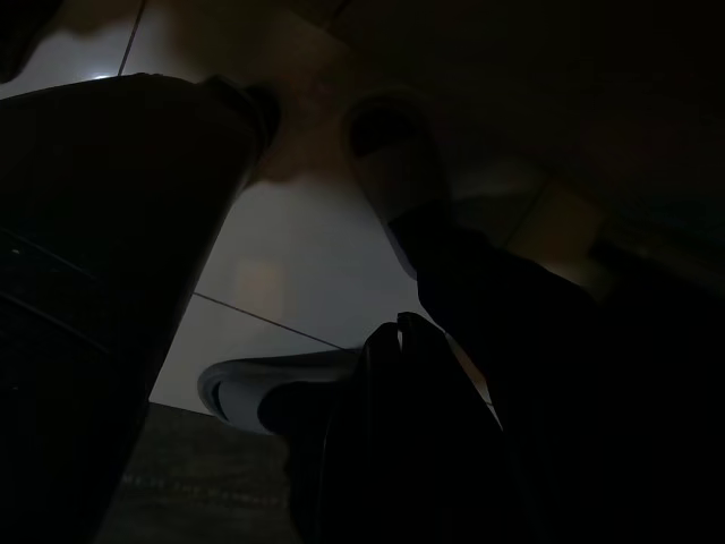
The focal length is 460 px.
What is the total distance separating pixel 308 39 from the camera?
0.49 metres

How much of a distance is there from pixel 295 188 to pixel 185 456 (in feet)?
1.69

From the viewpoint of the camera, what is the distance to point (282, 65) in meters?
0.50

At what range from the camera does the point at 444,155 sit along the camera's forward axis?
567 mm

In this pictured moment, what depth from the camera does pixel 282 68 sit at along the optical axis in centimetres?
49.8

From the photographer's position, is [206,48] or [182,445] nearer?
[206,48]

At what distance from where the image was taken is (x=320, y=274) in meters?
0.62

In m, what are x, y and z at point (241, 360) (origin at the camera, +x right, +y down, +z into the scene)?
(-0.174, 0.146, 0.674)

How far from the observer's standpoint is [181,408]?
0.72 metres

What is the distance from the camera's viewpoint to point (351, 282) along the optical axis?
632 millimetres

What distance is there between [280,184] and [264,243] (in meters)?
0.08

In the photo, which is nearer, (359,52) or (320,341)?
(359,52)

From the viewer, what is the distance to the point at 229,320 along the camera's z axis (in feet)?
2.11

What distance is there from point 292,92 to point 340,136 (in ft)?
0.23

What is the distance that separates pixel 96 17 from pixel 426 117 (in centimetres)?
35.8

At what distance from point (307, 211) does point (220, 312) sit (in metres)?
0.19

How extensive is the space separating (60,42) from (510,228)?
1.833 ft

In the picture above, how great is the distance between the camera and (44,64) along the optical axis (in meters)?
0.47

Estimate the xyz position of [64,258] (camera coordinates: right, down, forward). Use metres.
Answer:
(-0.066, 0.000, 0.102)

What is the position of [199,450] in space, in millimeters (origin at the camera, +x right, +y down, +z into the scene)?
(-273, 323, 779)

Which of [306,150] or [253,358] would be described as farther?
[253,358]
